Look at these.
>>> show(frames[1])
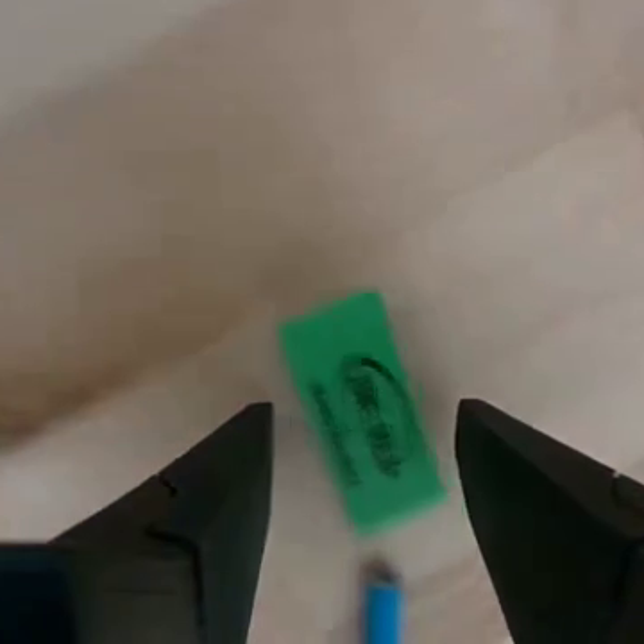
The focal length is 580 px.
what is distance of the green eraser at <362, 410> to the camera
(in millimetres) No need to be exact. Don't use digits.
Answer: One hundred nine millimetres
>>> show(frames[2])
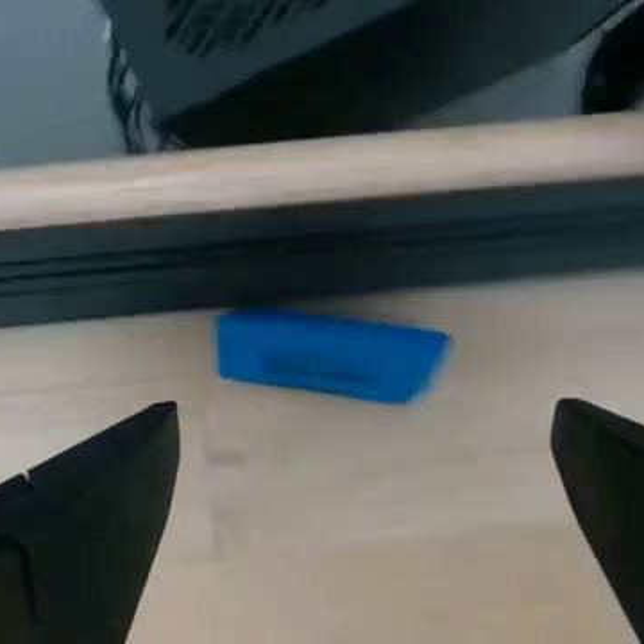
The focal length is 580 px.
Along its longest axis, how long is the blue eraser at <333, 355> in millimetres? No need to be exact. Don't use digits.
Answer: Fifty millimetres
